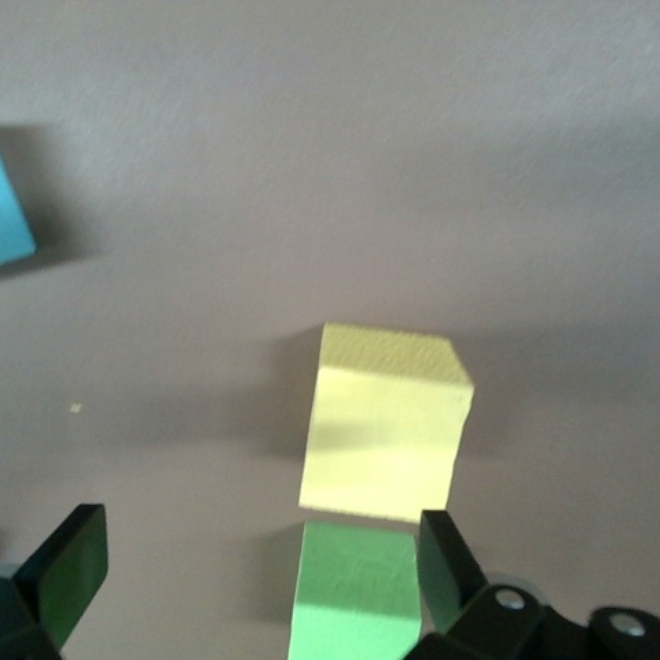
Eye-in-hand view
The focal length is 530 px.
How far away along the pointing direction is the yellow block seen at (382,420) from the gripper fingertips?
4.5 cm along the approach axis.
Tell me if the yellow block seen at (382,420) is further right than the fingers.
Yes
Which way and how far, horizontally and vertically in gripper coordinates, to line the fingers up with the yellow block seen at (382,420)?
You'd move 4.3 cm to the right and 2.6 cm up.
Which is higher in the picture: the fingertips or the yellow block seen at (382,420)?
In the picture, the yellow block seen at (382,420) appears higher than the fingertips.
